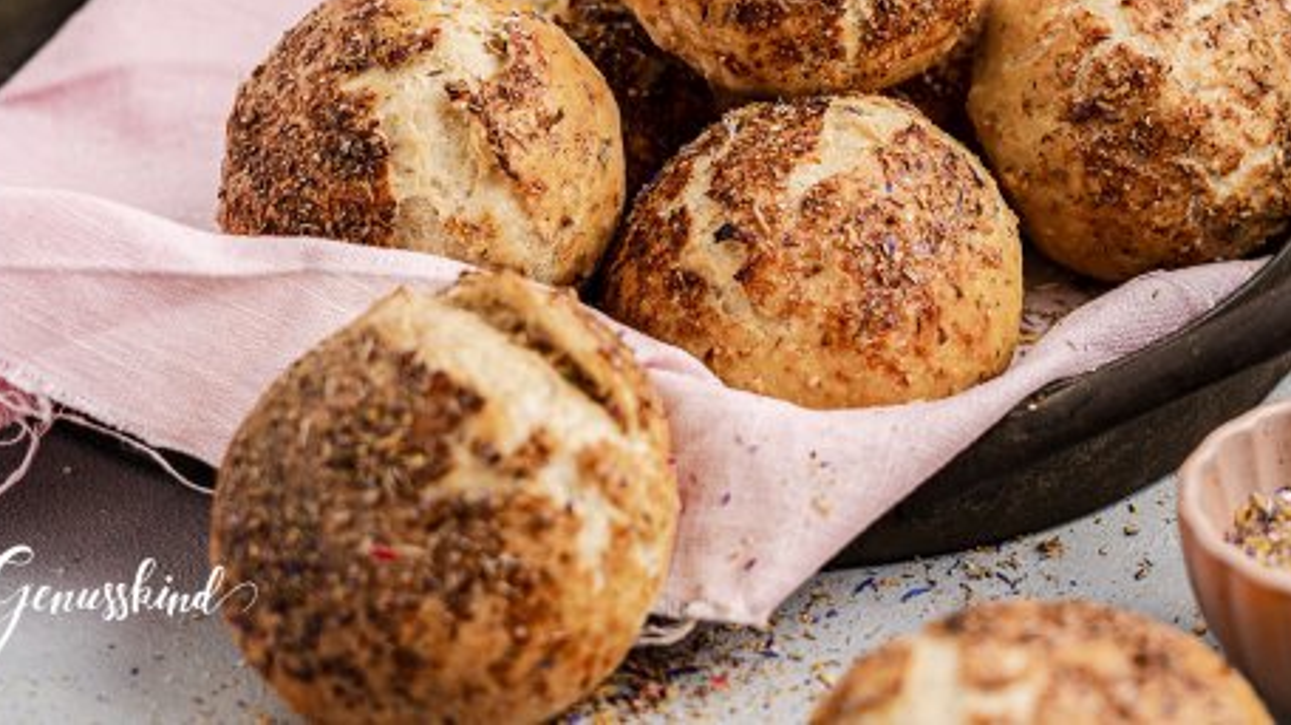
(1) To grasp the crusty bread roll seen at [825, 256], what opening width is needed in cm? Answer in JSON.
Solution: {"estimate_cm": 6.8}
